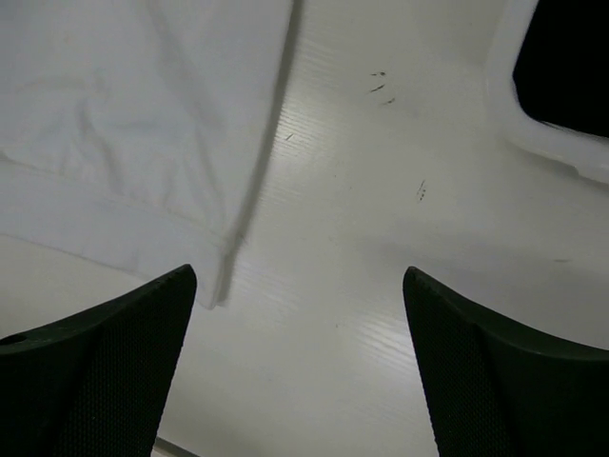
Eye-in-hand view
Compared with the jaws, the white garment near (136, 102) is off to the left.
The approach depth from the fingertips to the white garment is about 21.8 cm.
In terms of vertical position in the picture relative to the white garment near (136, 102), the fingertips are further down.
